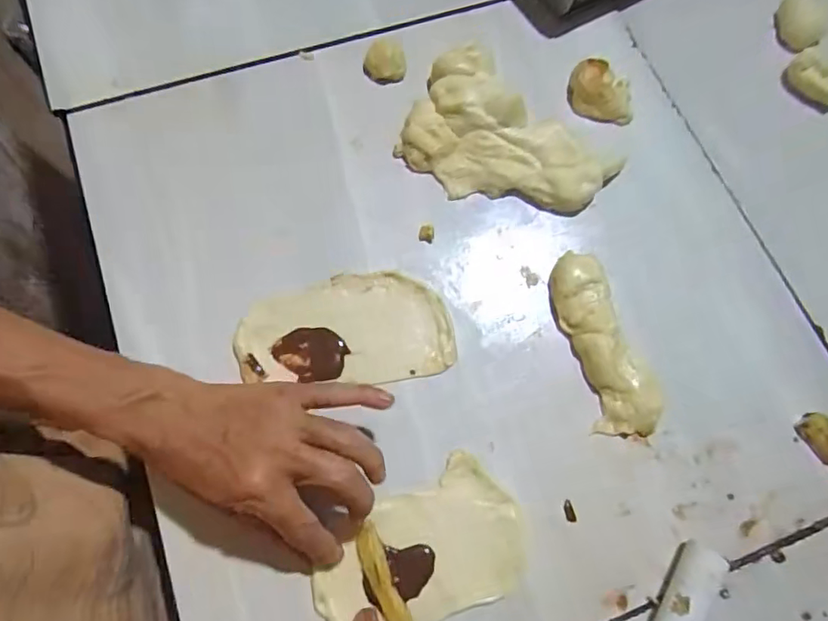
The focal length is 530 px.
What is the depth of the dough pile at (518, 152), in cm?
43.0
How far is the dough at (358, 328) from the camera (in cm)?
39.3
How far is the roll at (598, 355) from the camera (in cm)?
38.8
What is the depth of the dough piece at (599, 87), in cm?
45.9
